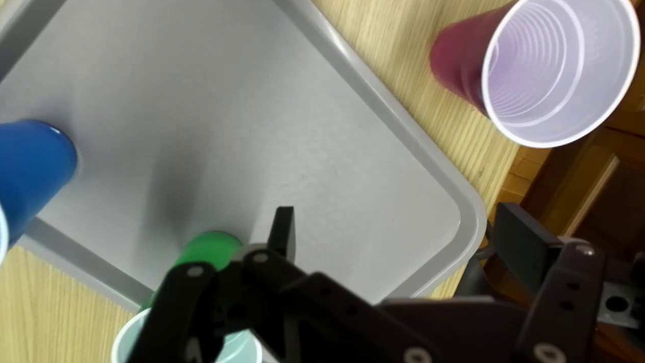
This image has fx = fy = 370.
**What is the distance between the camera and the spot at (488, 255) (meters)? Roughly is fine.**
Depth: 0.80 m.

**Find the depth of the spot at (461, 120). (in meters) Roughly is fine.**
Estimated at 0.33 m.

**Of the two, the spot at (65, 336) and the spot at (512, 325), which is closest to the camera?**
The spot at (512, 325), I think.

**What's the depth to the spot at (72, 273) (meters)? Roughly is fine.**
Looks like 0.32 m.

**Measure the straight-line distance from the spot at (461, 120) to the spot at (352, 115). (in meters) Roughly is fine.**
About 0.10 m.

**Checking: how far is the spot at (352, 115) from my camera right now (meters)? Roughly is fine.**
About 0.32 m from the camera.

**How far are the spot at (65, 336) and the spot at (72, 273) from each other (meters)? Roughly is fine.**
Just about 0.09 m.

